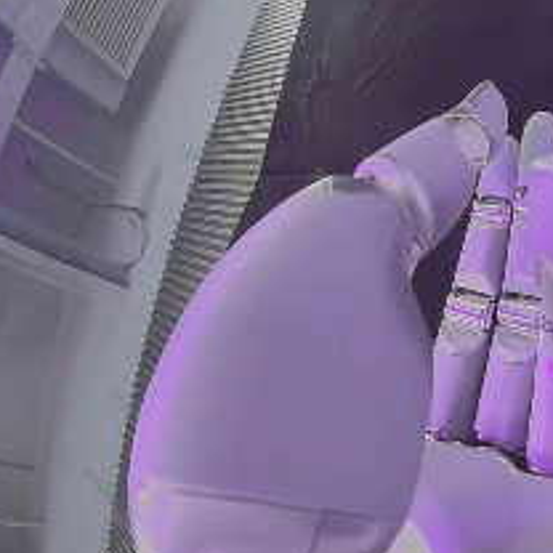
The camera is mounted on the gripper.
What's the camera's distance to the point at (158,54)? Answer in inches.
77.7 in, roughly.
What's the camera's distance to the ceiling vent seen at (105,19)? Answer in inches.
65.9 in, roughly.
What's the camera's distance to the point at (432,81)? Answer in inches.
32.8 in, roughly.
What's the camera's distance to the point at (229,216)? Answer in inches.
52.9 in, roughly.
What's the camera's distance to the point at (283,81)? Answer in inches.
50.0 in, roughly.
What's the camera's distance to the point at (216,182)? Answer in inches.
57.5 in, roughly.
